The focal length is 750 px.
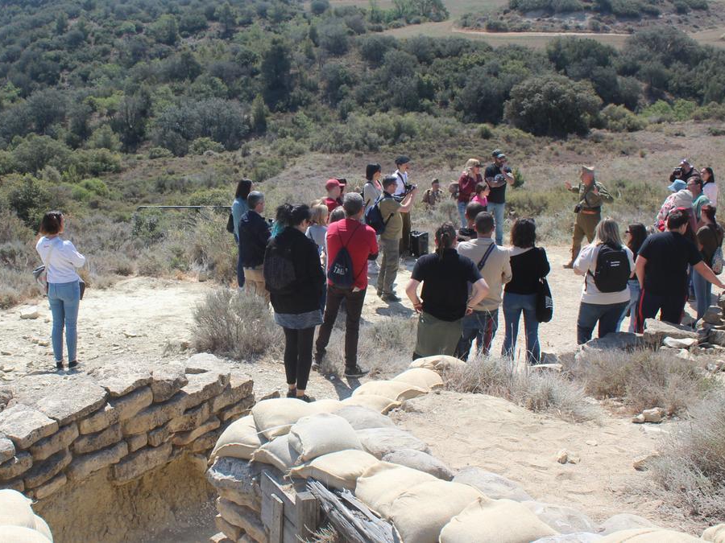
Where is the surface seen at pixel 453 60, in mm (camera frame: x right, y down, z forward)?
(6377, -14739, 52159)

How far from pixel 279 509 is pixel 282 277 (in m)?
2.40

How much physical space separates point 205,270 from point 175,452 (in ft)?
17.0

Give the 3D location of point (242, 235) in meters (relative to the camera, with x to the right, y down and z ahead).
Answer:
(-1.25, -0.38, 7.70)

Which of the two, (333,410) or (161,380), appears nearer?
(333,410)

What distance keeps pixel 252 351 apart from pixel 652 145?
31271mm

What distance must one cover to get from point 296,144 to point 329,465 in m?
37.9

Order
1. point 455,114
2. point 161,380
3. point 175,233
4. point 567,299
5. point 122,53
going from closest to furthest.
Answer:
1. point 161,380
2. point 567,299
3. point 175,233
4. point 455,114
5. point 122,53

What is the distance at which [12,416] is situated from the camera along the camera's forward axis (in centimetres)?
505

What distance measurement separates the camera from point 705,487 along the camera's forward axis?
3.77 metres

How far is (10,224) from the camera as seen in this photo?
13.6 meters

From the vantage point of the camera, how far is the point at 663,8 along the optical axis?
69402mm

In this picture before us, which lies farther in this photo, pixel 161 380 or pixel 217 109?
pixel 217 109

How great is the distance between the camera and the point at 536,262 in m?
6.69

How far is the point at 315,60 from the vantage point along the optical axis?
5651 centimetres

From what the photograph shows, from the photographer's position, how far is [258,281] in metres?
8.07

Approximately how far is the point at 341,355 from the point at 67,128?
4626 centimetres

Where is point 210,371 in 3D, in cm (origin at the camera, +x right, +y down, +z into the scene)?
(-127, 84, 622)

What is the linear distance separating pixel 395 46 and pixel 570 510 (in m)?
55.6

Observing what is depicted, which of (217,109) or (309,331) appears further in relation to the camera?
(217,109)

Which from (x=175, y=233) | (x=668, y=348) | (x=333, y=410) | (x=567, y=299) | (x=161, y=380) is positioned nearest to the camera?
(x=333, y=410)

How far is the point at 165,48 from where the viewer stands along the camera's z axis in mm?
63885

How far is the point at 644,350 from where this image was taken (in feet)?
21.8
